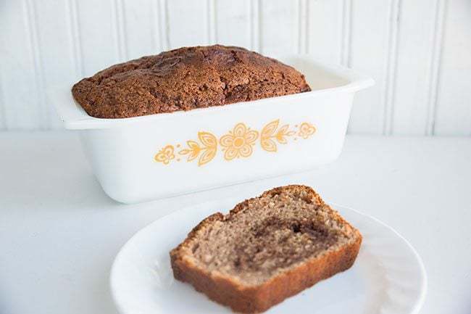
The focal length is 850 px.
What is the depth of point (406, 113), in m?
0.831
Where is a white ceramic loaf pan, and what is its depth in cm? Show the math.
Location: (218, 138)
Endpoints: (92, 162), (372, 83)
Size in pixels = √((372 - 92)² + (162 - 83)²) = 291 px
True size ≈ 23.1 cm
Depth = focal length · true size / size in pixels = 850 · 23.1 / 291 = 67.5 cm
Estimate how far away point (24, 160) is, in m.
0.785
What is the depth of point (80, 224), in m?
0.663
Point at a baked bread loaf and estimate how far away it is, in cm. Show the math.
Location: (185, 82)
Endpoints: (72, 93), (300, 73)
Size in pixels = √((300 - 72)² + (93 - 73)²) = 229 px
True size ≈ 18.3 cm
Depth = focal length · true size / size in pixels = 850 · 18.3 / 229 = 67.9 cm
